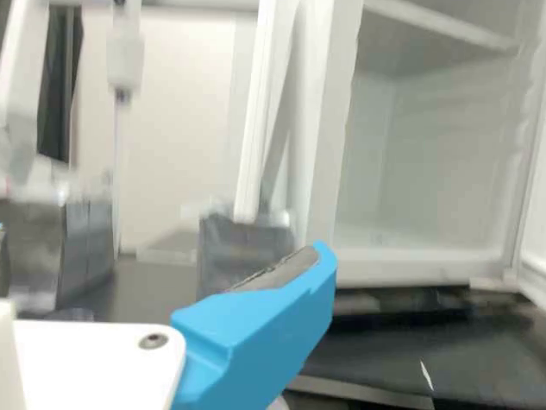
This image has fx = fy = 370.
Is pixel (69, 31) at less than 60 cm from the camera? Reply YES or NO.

NO.

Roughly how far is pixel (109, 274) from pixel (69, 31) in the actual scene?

102.1 cm.

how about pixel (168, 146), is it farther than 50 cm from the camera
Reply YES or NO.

YES.

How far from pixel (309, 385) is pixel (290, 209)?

18.2 cm.

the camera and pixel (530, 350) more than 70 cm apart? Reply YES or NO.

NO.

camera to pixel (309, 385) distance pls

31.2 cm.

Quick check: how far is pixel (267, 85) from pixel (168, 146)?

97.0 cm.

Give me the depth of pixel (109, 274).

51.4 cm.

